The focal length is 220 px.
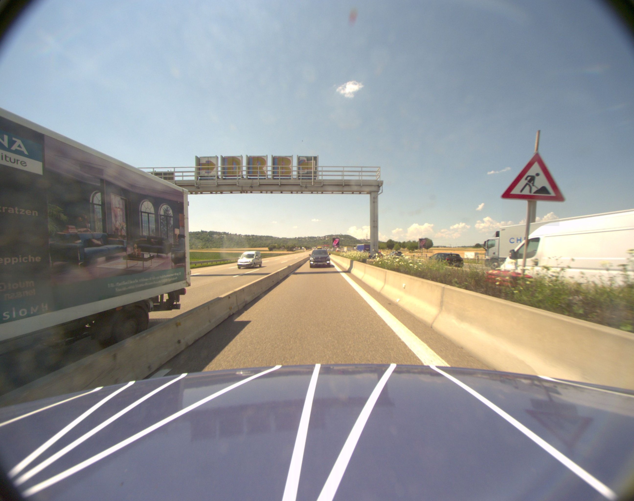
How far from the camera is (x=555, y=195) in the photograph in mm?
4590

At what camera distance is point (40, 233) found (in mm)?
2448

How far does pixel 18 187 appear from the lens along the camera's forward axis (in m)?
2.28

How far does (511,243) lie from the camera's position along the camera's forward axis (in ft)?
53.7

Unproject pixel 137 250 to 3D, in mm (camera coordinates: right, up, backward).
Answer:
(-3031, 41, -3733)

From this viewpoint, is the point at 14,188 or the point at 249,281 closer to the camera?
the point at 14,188

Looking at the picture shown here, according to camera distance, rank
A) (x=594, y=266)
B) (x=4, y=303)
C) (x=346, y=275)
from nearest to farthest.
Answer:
1. (x=4, y=303)
2. (x=594, y=266)
3. (x=346, y=275)

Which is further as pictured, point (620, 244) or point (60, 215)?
point (620, 244)

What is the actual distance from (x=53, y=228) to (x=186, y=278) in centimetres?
267

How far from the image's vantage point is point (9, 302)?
7.15ft

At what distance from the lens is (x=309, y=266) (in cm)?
2441

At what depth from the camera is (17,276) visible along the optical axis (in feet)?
7.38

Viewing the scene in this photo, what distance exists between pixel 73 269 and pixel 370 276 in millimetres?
8961

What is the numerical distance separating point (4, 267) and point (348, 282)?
419 inches

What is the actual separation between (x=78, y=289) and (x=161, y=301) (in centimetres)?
155

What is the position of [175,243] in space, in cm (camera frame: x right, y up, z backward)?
(-304, 21, -473)

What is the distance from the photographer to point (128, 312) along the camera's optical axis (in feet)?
11.7

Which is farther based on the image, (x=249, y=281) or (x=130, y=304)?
(x=249, y=281)

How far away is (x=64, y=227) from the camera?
2.68m

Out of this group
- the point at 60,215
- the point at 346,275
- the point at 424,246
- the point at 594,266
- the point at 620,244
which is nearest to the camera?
the point at 60,215

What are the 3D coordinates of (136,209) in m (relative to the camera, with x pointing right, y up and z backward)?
(-3.06, 0.73, -3.74)

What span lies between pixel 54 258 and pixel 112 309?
3.38 ft

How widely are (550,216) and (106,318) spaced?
8125 millimetres
